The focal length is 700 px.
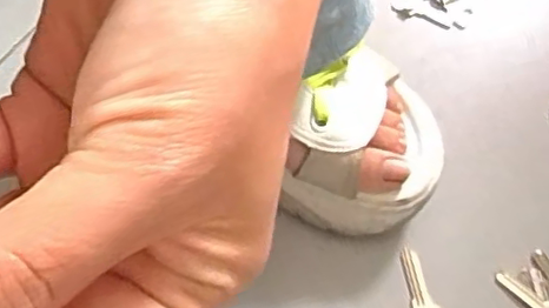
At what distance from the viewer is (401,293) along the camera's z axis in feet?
1.314

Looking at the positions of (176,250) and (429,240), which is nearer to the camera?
(176,250)

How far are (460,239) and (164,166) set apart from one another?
330 mm

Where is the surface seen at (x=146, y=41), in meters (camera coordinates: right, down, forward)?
(-0.021, -0.019, 0.115)

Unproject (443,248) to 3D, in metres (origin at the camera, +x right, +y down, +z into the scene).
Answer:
(0.096, 0.053, 0.411)

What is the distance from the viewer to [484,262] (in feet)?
1.351

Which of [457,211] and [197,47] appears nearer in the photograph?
[197,47]

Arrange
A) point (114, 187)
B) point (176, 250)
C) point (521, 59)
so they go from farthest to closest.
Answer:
point (521, 59) → point (176, 250) → point (114, 187)

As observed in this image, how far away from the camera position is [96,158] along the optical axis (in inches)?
4.39

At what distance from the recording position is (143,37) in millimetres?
115

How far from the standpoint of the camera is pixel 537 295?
404 millimetres

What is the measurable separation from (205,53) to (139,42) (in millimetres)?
11

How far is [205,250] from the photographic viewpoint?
13.3 centimetres

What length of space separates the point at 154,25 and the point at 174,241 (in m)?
0.041

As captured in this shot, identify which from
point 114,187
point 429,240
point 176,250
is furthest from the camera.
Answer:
point 429,240

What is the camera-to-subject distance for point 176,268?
0.134 m

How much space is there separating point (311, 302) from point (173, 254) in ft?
0.886

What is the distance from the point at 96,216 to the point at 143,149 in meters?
0.013

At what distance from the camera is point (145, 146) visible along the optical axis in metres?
0.112

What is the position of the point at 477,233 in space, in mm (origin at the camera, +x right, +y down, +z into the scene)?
(117, 45, 418)

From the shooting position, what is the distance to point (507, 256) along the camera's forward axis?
413 mm

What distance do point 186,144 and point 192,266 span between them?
2.9 cm

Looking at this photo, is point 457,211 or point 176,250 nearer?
point 176,250
